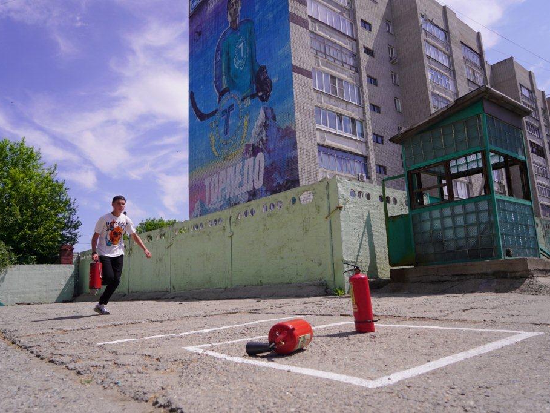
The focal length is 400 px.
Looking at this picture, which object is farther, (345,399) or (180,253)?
(180,253)

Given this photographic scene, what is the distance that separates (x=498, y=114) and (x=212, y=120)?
23564mm

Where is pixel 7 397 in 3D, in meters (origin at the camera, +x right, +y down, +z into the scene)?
(-1.41, 1.01, 2.07)

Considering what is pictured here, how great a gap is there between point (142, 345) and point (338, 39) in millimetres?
27948

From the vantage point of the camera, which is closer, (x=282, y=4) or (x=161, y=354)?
(x=161, y=354)

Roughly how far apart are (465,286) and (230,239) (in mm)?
6584

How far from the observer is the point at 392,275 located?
955 centimetres

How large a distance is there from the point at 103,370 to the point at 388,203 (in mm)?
9005

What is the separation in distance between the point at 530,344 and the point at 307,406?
6.51ft

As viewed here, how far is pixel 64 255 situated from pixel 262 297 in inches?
685

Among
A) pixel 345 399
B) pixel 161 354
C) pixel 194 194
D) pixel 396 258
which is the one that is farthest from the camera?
pixel 194 194

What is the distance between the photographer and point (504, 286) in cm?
774

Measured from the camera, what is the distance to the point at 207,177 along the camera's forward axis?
29.6 meters

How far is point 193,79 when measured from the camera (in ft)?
107

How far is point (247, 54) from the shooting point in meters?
27.3

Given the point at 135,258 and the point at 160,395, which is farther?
the point at 135,258

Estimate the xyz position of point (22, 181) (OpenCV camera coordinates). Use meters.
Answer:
(-17.89, -1.78, 27.81)

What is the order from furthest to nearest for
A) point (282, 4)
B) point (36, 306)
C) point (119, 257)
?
point (282, 4) > point (36, 306) > point (119, 257)

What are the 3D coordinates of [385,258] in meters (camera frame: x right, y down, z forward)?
(2.83, 1.32, 10.20)

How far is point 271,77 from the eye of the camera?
82.6 feet

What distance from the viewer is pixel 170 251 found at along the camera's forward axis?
15.0 m

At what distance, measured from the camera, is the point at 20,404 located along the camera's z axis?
6.42 ft

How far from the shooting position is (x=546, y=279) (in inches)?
312
